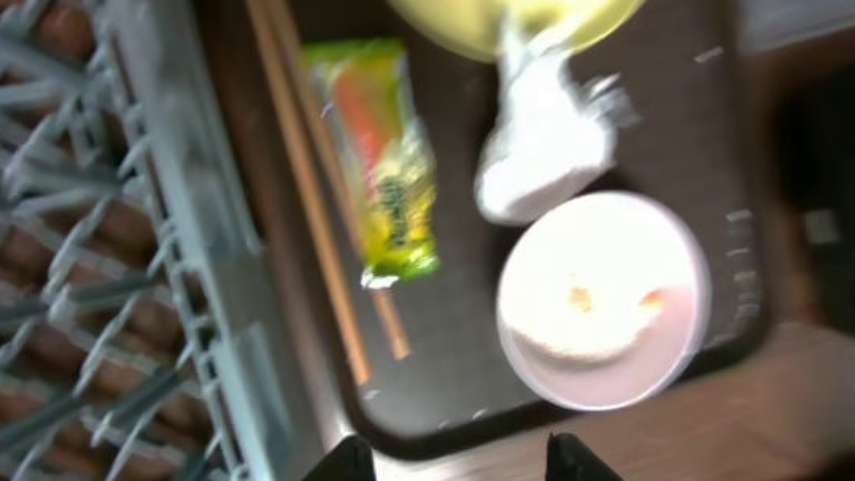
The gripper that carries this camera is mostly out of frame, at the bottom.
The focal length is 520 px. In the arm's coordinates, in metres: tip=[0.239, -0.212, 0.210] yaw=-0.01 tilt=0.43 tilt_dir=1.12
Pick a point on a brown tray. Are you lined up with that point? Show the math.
Brown tray: pixel (441, 399)
Where the gripper would land: (382, 312)
Gap right in the image ~ 0.036 m
Gap up in the image ~ -0.054 m
Image right, in the arm's axes = (cos(yaw), sin(yaw)) = (cos(-0.01), sin(-0.01)) = (1.000, -0.010)
Image up, in the arm's axes = (-sin(yaw), cos(yaw)) = (0.010, 1.000)
Move = gap right * image right + gap up * image up = 0.036 * (1.000, -0.010) + (-0.054) * (0.010, 1.000) = (0.035, -0.054) m
Target = tip + move = (0.239, -0.212) + (0.035, -0.054) = (0.274, -0.266) m
Length of the move = sqrt(0.035**2 + (-0.054)**2) = 0.064 m
Lined up (within 0.02 m)? 0.064 >= 0.02, so no
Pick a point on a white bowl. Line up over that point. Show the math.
White bowl: pixel (642, 235)
Where the gripper would land: (382, 312)
Gap right in the image ~ 0.150 m
Gap up in the image ~ 0.046 m
Image right, in the arm's axes = (cos(yaw), sin(yaw)) = (cos(-0.01), sin(-0.01)) = (1.000, -0.010)
Image up, in the arm's axes = (-sin(yaw), cos(yaw)) = (0.010, 1.000)
Move = gap right * image right + gap up * image up = 0.150 * (1.000, -0.010) + 0.046 * (0.010, 1.000) = (0.150, 0.044) m
Target = tip + move = (0.239, -0.212) + (0.150, 0.044) = (0.389, -0.168) m
Length of the move = sqrt(0.150**2 + 0.044**2) = 0.156 m
Lined up before moving (within 0.02 m)? 0.156 >= 0.02, so no
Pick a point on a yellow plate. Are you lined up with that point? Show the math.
Yellow plate: pixel (455, 16)
Where the gripper would land: (382, 312)
Gap right in the image ~ 0.041 m
Gap up in the image ~ 0.171 m
Image right, in the arm's axes = (cos(yaw), sin(yaw)) = (cos(-0.01), sin(-0.01)) = (1.000, -0.010)
Image up, in the arm's axes = (-sin(yaw), cos(yaw)) = (0.010, 1.000)
Move = gap right * image right + gap up * image up = 0.041 * (1.000, -0.010) + 0.171 * (0.010, 1.000) = (0.043, 0.171) m
Target = tip + move = (0.239, -0.212) + (0.043, 0.171) = (0.282, -0.041) m
Length of the move = sqrt(0.043**2 + 0.171**2) = 0.176 m
Lined up (within 0.02 m)? 0.176 >= 0.02, so no
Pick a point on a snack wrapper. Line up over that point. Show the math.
Snack wrapper: pixel (359, 69)
Where the gripper would land: (382, 312)
Gap right in the image ~ -0.012 m
Gap up in the image ~ 0.140 m
Image right, in the arm's axes = (cos(yaw), sin(yaw)) = (cos(-0.01), sin(-0.01)) = (1.000, -0.010)
Image up, in the arm's axes = (-sin(yaw), cos(yaw)) = (0.010, 1.000)
Move = gap right * image right + gap up * image up = -0.012 * (1.000, -0.010) + 0.140 * (0.010, 1.000) = (-0.011, 0.140) m
Target = tip + move = (0.239, -0.212) + (-0.011, 0.140) = (0.228, -0.072) m
Length of the move = sqrt((-0.011)**2 + 0.140**2) = 0.140 m
Lined up before moving (within 0.02 m)? 0.140 >= 0.02, so no
